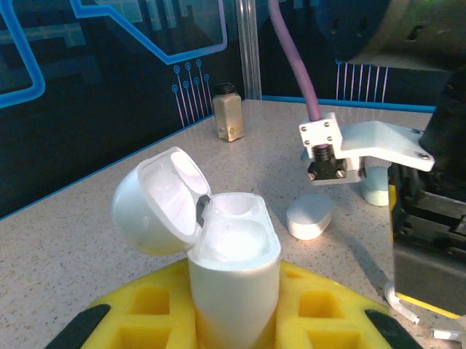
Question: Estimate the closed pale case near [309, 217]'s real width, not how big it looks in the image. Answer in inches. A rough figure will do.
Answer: Close to 2 inches.

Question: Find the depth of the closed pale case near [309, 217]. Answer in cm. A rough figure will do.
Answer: 29 centimeters from the camera.

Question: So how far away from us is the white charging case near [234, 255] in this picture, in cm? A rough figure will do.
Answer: Around 6 centimeters.

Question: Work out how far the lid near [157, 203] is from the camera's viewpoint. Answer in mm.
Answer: 57 millimeters or so.

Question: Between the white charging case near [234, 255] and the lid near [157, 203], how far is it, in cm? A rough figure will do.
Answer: Just about 2 centimeters.

